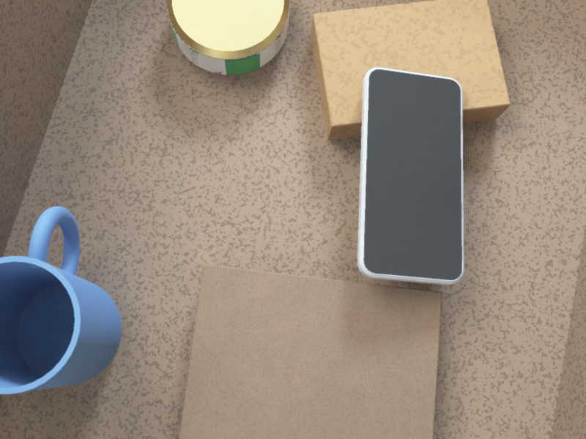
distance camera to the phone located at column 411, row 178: 0.43 metres
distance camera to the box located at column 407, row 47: 0.46 metres
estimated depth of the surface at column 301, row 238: 0.46 metres
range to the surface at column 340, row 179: 0.47 metres
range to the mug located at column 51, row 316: 0.44 metres
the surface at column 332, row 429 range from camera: 0.41 metres
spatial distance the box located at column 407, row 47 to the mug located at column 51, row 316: 0.30 metres
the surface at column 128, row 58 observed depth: 0.49 metres
